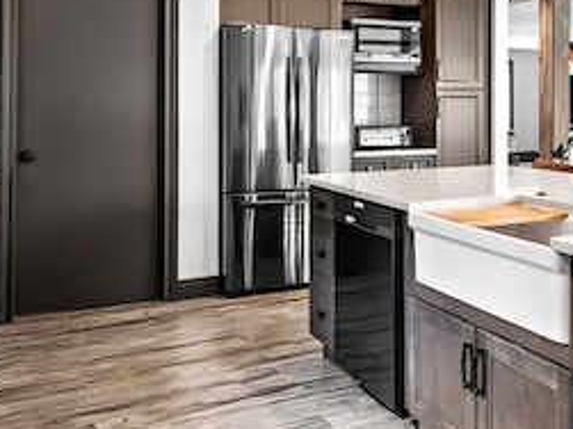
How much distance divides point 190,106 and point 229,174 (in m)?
0.50

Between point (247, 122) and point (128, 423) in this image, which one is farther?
point (247, 122)

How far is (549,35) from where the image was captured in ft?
23.8

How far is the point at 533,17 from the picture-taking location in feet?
32.0

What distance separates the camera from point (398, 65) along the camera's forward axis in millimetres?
5801

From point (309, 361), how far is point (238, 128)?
1.70 m

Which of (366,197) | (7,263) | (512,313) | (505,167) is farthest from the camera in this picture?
(7,263)

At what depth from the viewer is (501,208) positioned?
304 cm

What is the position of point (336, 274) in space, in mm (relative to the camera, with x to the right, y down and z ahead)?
(236, 263, 3612)

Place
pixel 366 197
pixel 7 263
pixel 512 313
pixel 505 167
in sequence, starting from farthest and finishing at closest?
pixel 7 263 → pixel 505 167 → pixel 366 197 → pixel 512 313

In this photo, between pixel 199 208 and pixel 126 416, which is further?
pixel 199 208

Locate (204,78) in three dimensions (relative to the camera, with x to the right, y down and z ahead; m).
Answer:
(-0.51, -0.88, 5.12)

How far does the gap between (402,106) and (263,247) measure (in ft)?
6.05

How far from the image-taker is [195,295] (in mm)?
5272

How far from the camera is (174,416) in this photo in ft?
11.3

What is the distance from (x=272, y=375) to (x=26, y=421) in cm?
101

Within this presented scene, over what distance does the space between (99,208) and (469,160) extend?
2.80m

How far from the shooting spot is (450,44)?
232 inches

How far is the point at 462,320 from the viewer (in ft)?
8.53

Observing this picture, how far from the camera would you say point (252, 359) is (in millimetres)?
4053

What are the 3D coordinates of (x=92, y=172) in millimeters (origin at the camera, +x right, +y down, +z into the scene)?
(-1139, -277, 5029)

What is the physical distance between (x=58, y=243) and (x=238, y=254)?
105cm

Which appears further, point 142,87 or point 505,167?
point 142,87
